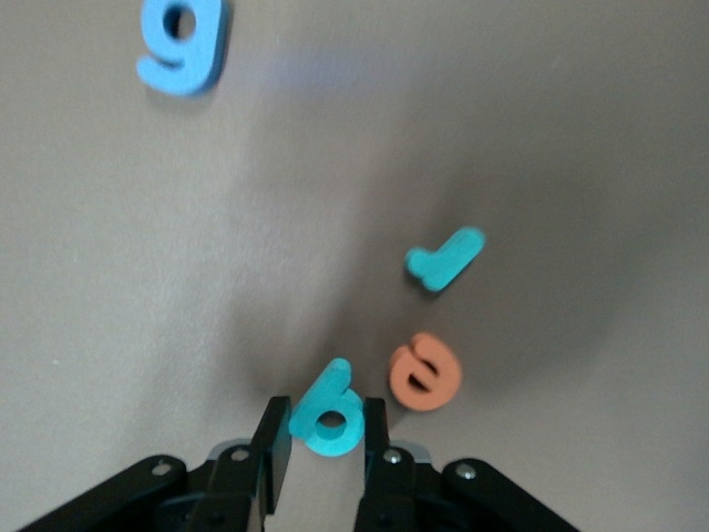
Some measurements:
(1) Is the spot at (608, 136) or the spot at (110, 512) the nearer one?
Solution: the spot at (110, 512)
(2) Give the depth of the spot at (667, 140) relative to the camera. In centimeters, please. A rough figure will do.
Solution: 15 centimeters
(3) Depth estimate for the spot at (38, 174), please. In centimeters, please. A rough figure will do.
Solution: 15 centimeters
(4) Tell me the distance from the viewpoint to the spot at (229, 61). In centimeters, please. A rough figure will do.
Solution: 14 centimeters
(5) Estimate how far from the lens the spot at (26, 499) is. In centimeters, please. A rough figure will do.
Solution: 17 centimeters
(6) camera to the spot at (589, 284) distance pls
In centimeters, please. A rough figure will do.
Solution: 16 centimeters
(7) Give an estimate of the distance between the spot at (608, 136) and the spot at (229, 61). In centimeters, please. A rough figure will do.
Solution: 13 centimeters
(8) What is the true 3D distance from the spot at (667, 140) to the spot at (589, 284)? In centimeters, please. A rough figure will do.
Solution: 6 centimeters
